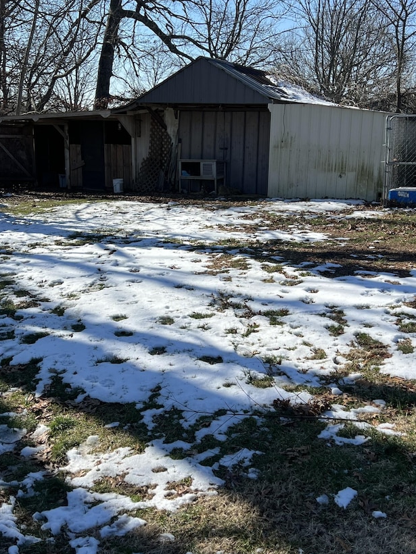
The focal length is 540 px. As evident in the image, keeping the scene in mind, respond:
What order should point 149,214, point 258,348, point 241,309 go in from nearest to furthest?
point 258,348 → point 241,309 → point 149,214

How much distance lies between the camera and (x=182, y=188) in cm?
1608

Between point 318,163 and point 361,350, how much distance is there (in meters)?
10.1

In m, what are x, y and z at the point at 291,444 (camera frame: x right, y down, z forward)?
(0.47, 0.95, 3.06)

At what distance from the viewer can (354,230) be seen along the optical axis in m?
9.00

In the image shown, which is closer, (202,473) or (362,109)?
(202,473)

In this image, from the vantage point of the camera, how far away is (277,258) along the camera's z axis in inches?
275

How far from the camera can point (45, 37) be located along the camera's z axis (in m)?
20.5

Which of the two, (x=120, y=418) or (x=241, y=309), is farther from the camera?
(x=241, y=309)

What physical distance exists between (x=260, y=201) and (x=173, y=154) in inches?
161

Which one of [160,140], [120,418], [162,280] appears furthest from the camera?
[160,140]

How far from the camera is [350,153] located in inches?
514

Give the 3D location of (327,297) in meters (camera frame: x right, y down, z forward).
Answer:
(1.17, 0.20, 5.31)

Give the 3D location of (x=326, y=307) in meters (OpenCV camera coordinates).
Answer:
(1.11, 0.28, 5.08)

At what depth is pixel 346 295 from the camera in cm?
532

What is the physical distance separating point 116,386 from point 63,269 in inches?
130

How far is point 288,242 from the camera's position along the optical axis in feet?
26.4

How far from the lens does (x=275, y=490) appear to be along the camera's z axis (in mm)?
2661

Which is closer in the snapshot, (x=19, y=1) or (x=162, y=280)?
(x=162, y=280)

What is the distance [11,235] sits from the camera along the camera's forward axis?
924cm

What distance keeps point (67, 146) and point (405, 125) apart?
405 inches

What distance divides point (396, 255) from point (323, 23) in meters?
20.5

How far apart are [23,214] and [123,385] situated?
349 inches
